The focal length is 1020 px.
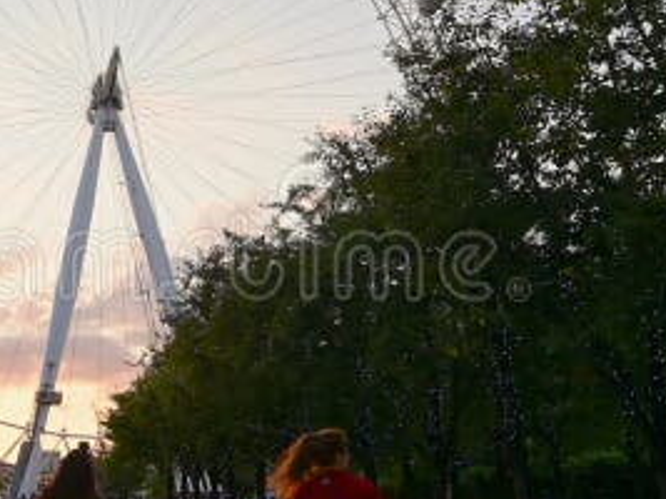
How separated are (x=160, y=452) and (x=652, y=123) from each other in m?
57.9

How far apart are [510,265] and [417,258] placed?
144 inches

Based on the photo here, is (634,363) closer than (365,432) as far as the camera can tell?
Yes

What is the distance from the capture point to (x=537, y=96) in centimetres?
2265

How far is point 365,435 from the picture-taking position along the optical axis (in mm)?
38942

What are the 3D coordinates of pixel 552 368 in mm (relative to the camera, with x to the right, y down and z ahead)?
(4843, 2702, 24656)

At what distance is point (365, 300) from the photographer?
3443 centimetres

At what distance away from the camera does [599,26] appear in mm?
20777

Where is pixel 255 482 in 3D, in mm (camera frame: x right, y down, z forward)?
(-5203, 14842, 65171)

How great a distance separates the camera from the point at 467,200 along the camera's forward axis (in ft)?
77.4

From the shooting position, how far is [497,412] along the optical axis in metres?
31.1

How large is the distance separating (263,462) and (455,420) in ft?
74.2

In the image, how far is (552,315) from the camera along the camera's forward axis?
24649mm

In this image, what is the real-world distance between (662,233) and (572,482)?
45309 mm

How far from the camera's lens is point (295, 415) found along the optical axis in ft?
140

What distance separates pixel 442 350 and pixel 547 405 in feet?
14.6

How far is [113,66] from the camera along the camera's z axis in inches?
2738

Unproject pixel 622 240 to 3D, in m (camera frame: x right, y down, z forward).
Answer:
(5.38, -0.19, 20.82)

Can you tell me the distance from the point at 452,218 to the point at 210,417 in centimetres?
2952
